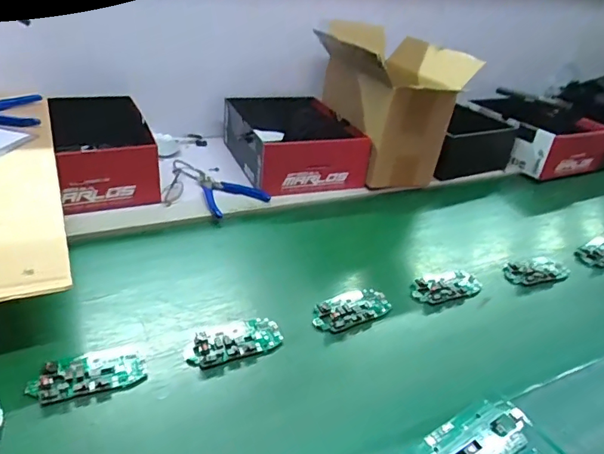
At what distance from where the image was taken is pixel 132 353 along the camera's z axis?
46.3 cm

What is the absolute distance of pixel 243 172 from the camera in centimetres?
80.9

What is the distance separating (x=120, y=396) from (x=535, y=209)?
853 millimetres

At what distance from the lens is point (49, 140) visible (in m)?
0.599

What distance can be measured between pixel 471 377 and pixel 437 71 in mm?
483

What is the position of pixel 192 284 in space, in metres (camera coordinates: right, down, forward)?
(-0.129, 0.068, 0.563)

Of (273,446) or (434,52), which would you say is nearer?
(273,446)

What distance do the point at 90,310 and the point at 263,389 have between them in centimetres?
19.9

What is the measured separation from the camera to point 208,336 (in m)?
0.489

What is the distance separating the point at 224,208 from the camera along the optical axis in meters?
0.694

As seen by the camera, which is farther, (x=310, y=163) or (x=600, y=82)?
(x=600, y=82)

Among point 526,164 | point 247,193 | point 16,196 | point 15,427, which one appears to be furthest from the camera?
point 526,164

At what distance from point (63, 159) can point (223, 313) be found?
0.308m

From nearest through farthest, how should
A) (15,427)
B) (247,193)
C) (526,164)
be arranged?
(15,427) → (247,193) → (526,164)

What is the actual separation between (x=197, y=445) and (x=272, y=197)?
0.413 metres

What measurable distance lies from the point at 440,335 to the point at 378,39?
525mm

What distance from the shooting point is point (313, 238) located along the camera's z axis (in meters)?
0.974

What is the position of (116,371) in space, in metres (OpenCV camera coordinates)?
(-0.171, 0.134, 0.440)

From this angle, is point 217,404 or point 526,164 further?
point 526,164

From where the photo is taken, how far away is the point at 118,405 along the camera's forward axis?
41.9 cm

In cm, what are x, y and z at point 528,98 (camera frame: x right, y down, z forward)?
(48.6, -27.5, 102.2)

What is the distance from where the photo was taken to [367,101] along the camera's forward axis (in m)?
0.754

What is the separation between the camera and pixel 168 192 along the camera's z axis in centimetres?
71.9
